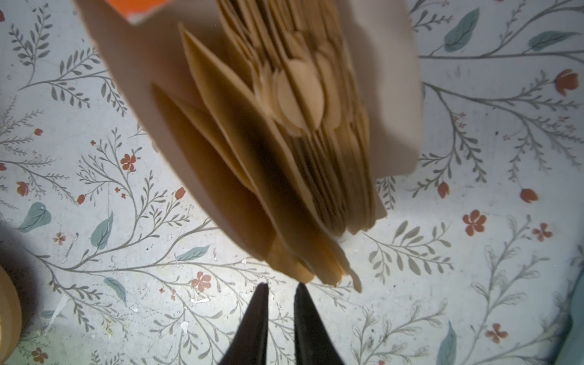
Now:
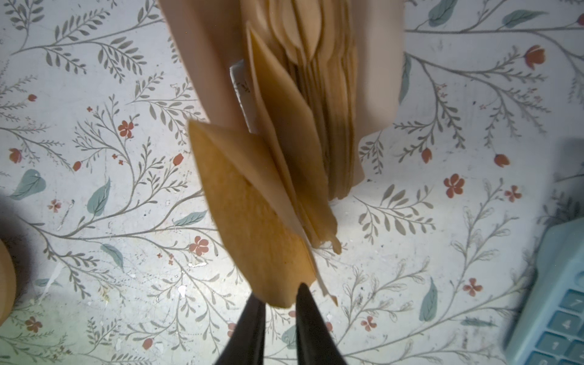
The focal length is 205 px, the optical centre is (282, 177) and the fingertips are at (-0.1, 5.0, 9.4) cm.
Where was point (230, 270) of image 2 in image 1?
[233, 307]
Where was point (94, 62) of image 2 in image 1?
[97, 96]
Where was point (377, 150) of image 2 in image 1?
[388, 184]
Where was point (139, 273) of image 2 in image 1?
[142, 308]
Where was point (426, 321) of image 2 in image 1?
out of view
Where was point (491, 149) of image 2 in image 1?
[517, 184]
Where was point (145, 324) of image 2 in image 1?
[148, 359]
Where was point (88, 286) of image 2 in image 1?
[92, 320]
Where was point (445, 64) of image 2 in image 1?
[463, 91]
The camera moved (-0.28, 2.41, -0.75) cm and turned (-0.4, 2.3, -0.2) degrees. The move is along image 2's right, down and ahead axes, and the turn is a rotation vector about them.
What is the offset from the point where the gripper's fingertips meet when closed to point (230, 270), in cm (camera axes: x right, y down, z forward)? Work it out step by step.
Same point in image 1: (233, 307)
Lens distortion: small
Without the rotation = (233, 307) rotated by (0.4, -2.3, 0.2) degrees = (224, 306)
Parallax in y = 306 - 270 = 36 px
Pixels from centre = 306 - 177 = 129 px
Depth = (focal length * move down - pixels from centre * move ahead) / parallax = (205 * 2.41 - 129 * (-0.75)) / 36 = (494.05 - (-96.75)) / 36 = 590.8 / 36 = 16.4 cm
Right of the camera ~ -4.1 cm
Down from the camera ~ 6.9 cm
Offset = (right, down, depth) - fingertips = (-4.1, 6.9, 16.4) - (-0.1, 5.0, 9.4) = (-4.0, 1.9, 7.0) cm
Between the fingers? no
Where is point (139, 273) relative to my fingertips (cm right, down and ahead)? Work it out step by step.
Same point in image 1: (142, 308)
Lens distortion: small
Without the rotation = (142, 308) rotated by (0.4, -2.3, 0.2) degrees = (130, 309)
Parallax in y = 309 - 273 = 36 px
Pixels from centre = 309 - 177 = 132 px
Depth = (focal length * move down - pixels from centre * move ahead) / parallax = (205 * 2.41 - 132 * (-0.75)) / 36 = (494.05 - (-99)) / 36 = 593.05 / 36 = 16.5 cm
Right of the camera ~ -11.5 cm
Down from the camera ~ 7.2 cm
Offset = (right, down, depth) - fingertips = (-11.5, 7.2, 16.5) - (-0.1, 5.0, 9.4) = (-11.4, 2.2, 7.1) cm
Between the fingers? no
